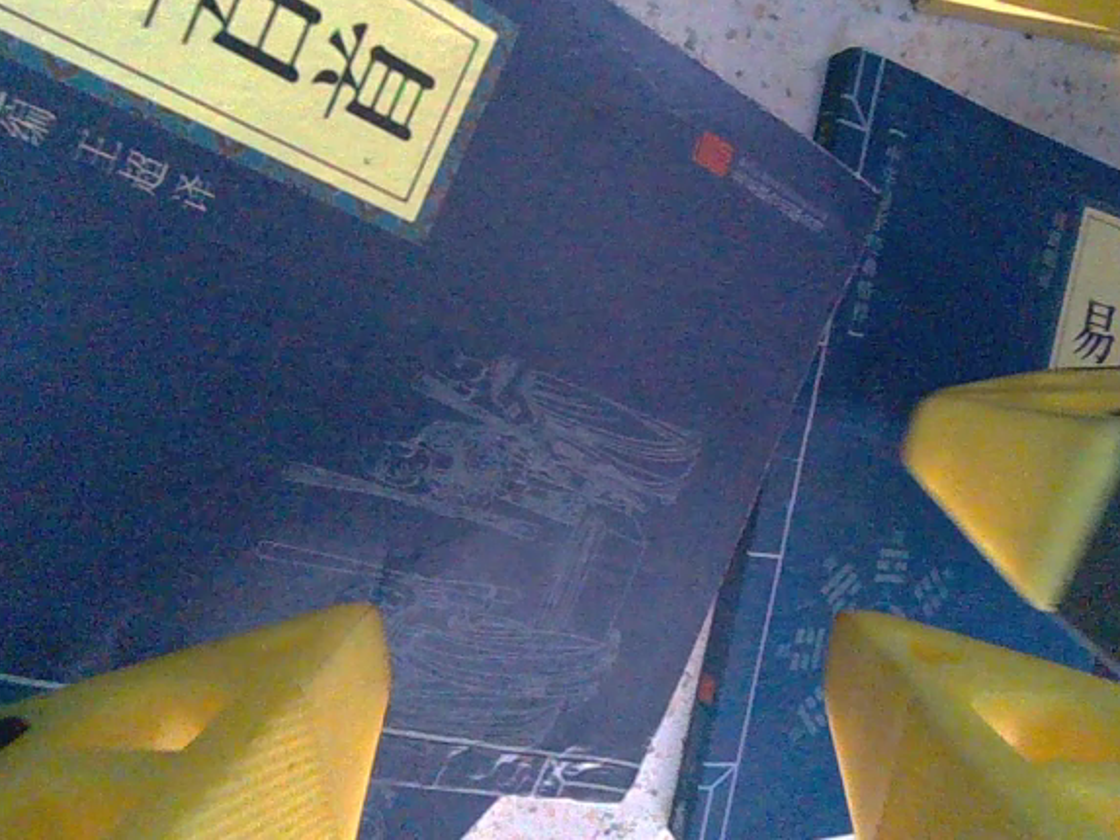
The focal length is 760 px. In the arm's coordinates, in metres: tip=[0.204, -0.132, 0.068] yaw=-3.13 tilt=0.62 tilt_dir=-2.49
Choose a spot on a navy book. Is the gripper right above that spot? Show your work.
Navy book: at (1017, 254)
Where the gripper would land: (485, 548)
Error right in the image ≈ 0.141 m
Error up in the image ≈ 0.051 m
Image right, in the arm's axes = (cos(yaw), sin(yaw)) = (cos(-3.13), sin(-3.13)) = (-1.000, -0.012)
Image up, in the arm's axes = (-sin(yaw), cos(yaw)) = (0.012, -1.000)
Move = error right · image right + error up · image up = 0.141 · (-1.000, -0.012) + 0.051 · (0.012, -1.000) = (-0.140, -0.053) m
Target = tip + move = (0.204, -0.132) + (-0.140, -0.053) = (0.064, -0.185) m
Distance to move = √((-0.140)² + (-0.053)²) = 0.150 m
Lined up (within 0.02 m)? 0.150 ≥ 0.02, so no
